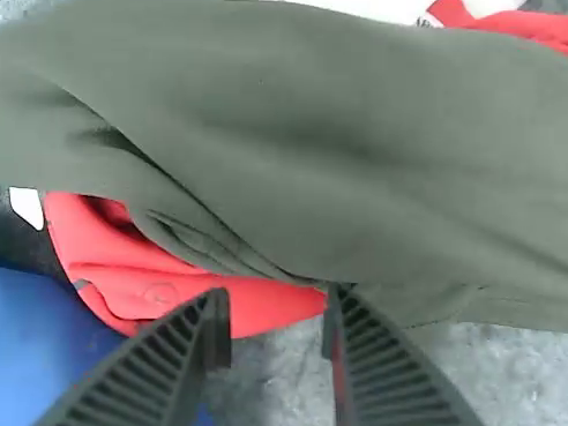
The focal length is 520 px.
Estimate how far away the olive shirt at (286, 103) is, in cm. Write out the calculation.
Actual size ≈ 7.5 cm
Edge pixels: (262, 276), (301, 6)
Size in pixels = sqrt((301 - 262)^2 + (276 - 6)^2) = 273 px
Distance from the camera = focal length * actual size / size in pixels = 520 * 7.5 / 273 = 14.3 cm
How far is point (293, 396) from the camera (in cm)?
21.6
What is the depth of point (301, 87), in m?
0.14
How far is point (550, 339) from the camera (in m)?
0.20
